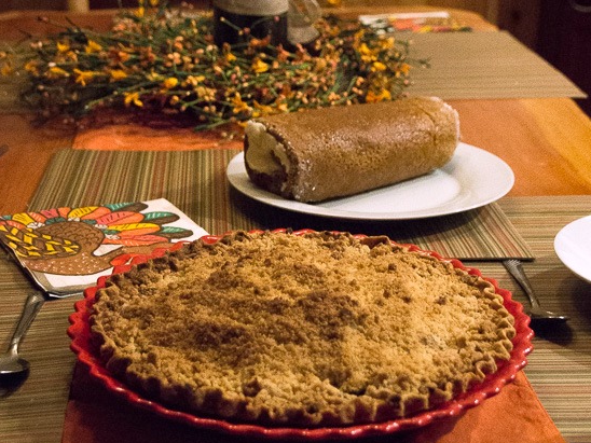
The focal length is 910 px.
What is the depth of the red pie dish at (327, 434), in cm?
57.9
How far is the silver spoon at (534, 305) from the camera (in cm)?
80.0
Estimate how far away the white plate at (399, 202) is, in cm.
105.1
